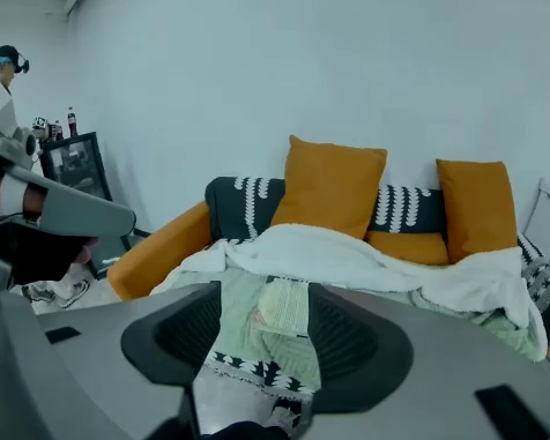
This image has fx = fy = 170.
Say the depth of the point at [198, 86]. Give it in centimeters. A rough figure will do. I'd say 68cm.
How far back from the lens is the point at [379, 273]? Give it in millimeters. Approximately 526mm.
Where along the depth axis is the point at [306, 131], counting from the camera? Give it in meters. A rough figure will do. That's 0.67m.
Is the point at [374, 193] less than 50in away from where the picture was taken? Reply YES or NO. YES
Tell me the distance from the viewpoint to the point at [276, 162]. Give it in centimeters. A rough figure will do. 77cm from the camera.
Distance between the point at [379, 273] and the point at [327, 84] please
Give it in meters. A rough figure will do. Estimated: 0.72m.
